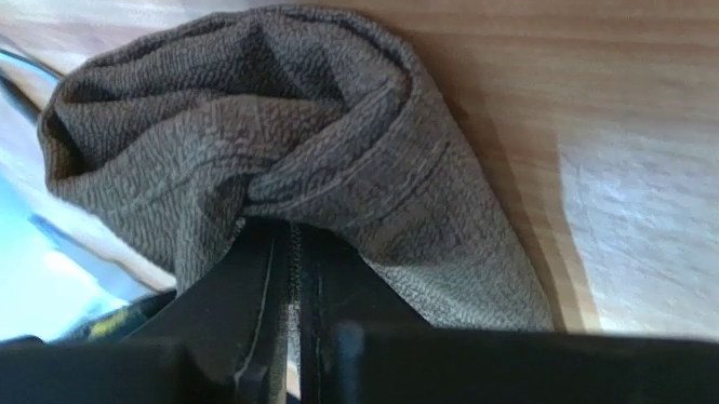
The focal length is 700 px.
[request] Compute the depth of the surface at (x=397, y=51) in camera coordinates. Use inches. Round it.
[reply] ~4 in
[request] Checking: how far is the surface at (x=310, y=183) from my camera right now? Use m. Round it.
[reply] ~0.11 m
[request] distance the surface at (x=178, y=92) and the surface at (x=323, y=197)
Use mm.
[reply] ~36 mm
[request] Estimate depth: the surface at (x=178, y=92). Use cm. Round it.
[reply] ~12 cm
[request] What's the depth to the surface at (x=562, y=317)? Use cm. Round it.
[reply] ~14 cm
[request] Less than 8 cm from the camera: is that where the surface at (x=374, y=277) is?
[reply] No
